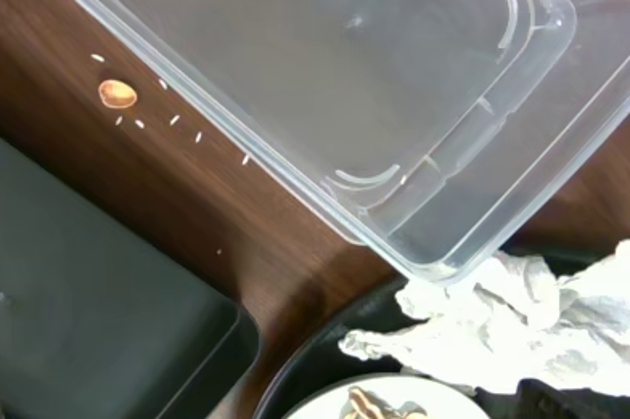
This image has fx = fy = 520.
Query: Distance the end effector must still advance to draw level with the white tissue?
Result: 19cm
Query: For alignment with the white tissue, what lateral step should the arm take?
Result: Right: 16cm
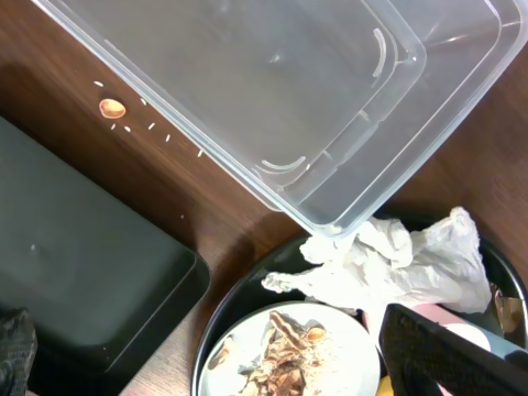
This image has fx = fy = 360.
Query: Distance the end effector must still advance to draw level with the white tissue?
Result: 19cm
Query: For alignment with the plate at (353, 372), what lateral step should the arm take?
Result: Right: 15cm
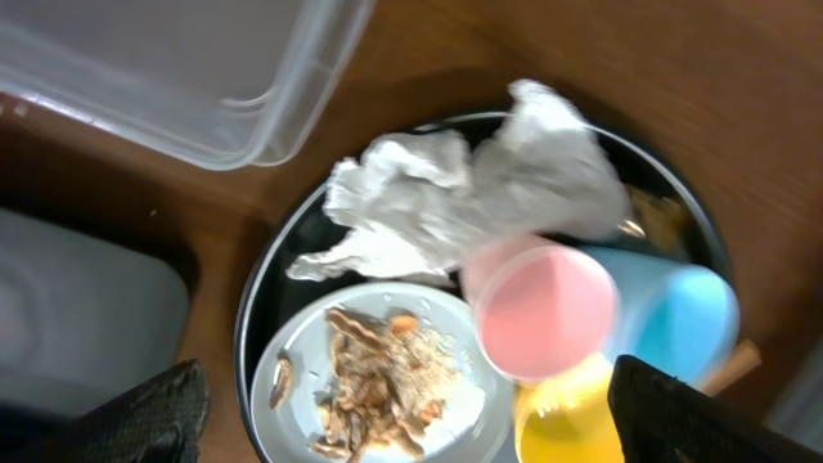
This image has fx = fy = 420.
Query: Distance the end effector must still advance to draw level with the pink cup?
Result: 11cm
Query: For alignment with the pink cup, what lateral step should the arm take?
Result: Right: 7cm
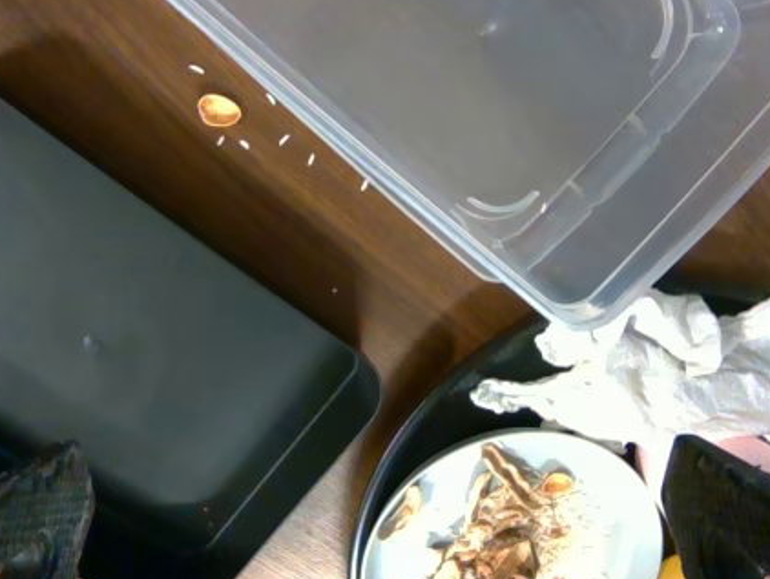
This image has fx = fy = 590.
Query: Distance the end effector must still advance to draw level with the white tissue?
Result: 19cm
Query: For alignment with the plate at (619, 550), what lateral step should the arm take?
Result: Right: 15cm
